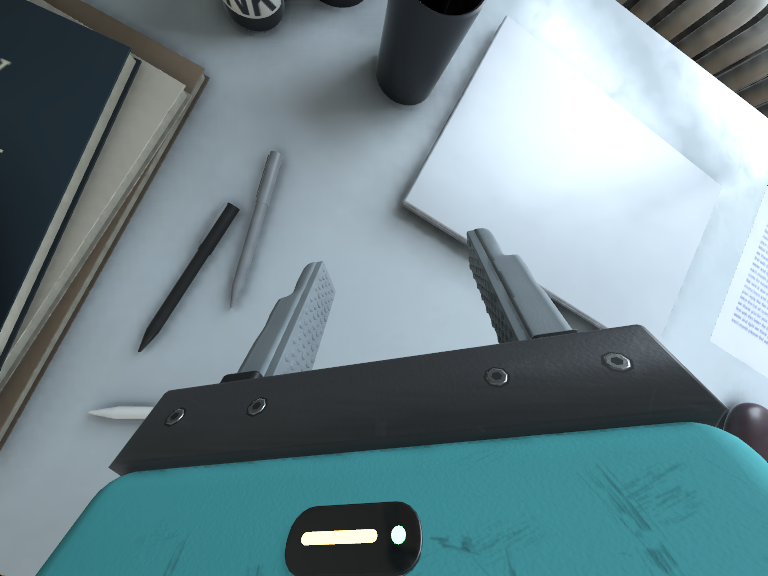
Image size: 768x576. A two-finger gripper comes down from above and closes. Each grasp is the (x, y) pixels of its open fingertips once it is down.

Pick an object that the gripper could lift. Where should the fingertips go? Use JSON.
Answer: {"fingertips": [[245, 195], [278, 210]]}

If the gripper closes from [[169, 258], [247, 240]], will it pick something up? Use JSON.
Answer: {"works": false, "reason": "blocked"}

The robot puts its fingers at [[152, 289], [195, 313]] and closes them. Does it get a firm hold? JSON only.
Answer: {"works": true}

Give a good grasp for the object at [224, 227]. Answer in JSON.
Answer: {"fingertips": [[172, 267], [207, 286]]}

